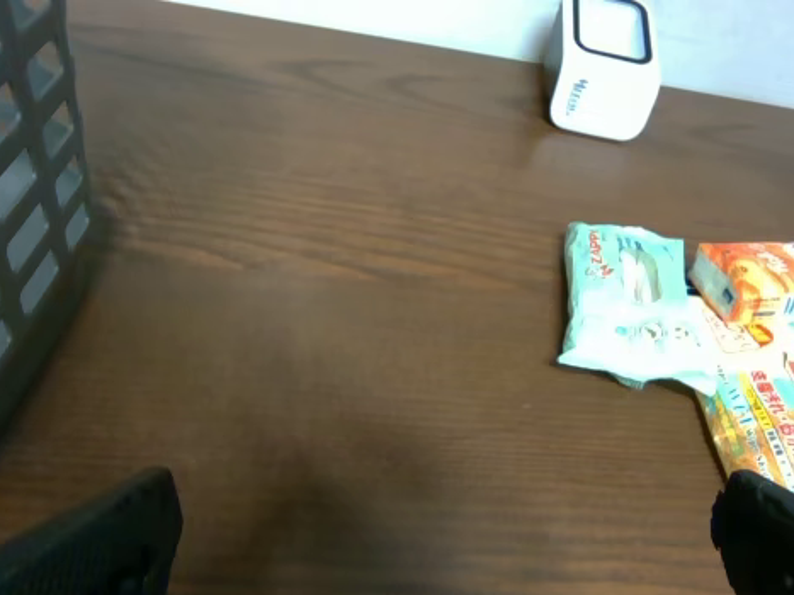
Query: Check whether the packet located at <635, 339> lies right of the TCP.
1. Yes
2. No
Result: 1
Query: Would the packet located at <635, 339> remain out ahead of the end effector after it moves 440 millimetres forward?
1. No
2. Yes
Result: 1
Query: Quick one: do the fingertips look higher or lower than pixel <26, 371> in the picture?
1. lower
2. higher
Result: 1
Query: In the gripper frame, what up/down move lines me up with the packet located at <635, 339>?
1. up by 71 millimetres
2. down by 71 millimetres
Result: 2
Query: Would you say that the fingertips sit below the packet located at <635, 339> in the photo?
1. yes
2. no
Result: 1
